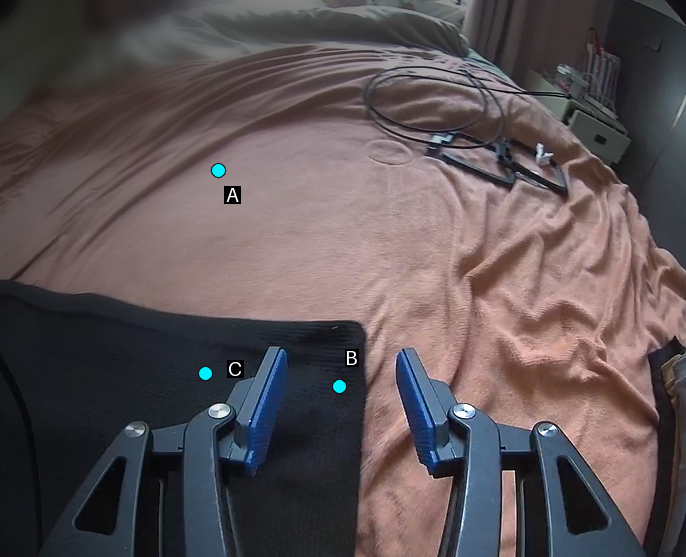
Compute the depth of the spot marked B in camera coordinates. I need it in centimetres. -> 17.1 centimeters
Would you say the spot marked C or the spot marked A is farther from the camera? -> The spot marked A
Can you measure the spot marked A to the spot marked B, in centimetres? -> 27.3 centimeters
